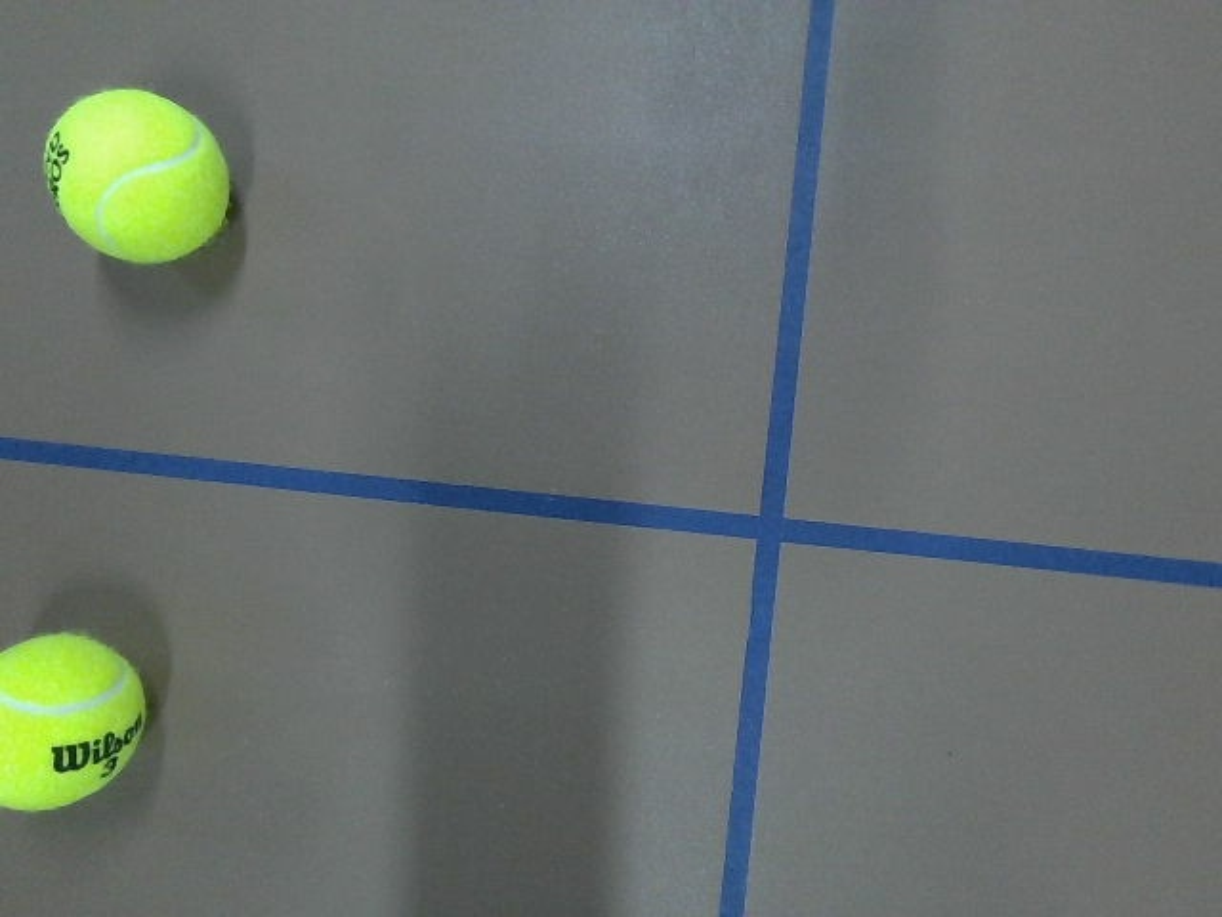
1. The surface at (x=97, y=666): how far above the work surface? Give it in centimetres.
4.0 centimetres
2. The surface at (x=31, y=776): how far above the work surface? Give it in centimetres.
6.3 centimetres
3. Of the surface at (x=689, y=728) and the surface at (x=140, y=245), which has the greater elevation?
the surface at (x=140, y=245)
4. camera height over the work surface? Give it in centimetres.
37.9 centimetres
